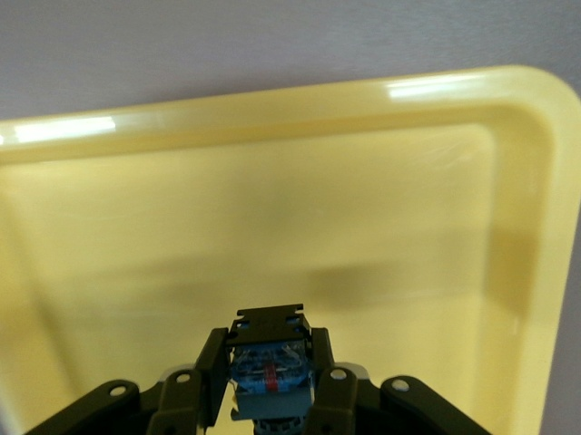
Query: Estimate the camera's range to pixel (344, 206).
(A) 4 inches (B) 2 inches (C) 7 inches (D) 1 inch
Result: (C)
Query: Depth of pixel (303, 335) from the viewer?
(A) 10 inches (B) 6 inches
Result: (B)
Query: Camera distance of pixel (142, 327)?
(A) 4 inches (B) 9 inches
Result: (B)
Query: What's the range from the camera to pixel (361, 304)?
(A) 18 inches (B) 8 inches (C) 2 inches (D) 4 inches
Result: (B)
Query: Along the viewing direction, how far away is pixel (197, 397), in inches? Roughly is fine.
Result: 4 inches
